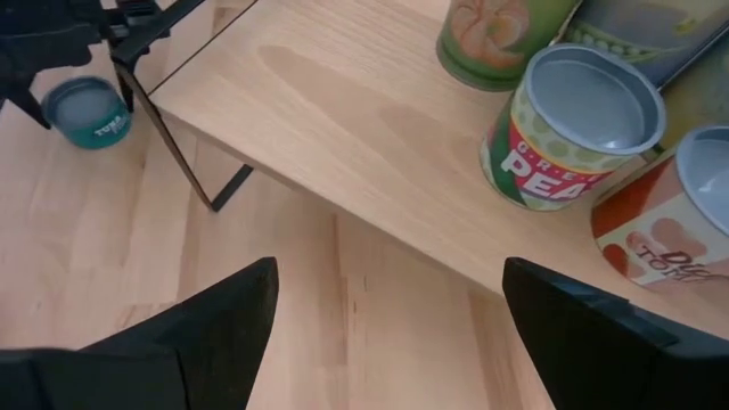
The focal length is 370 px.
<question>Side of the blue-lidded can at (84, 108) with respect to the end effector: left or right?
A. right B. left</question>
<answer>B. left</answer>
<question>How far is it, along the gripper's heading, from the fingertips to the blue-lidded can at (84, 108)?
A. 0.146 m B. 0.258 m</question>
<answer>B. 0.258 m</answer>
